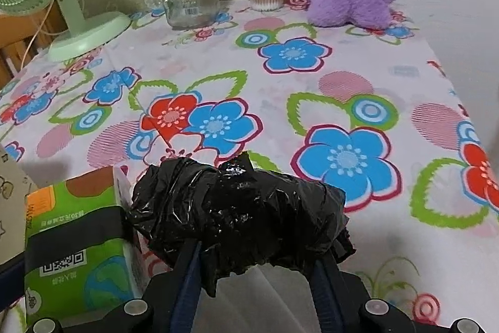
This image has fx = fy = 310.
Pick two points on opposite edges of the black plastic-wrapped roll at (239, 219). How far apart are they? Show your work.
Actual span: about 8.4 cm
Opposite edges: (143, 235), (344, 202)
Span in pixels = sqrt((344 - 143)^2 + (235 - 202)^2) = 204 px
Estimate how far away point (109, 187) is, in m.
0.134
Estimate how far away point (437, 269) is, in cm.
15.7
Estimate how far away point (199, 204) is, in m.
0.119
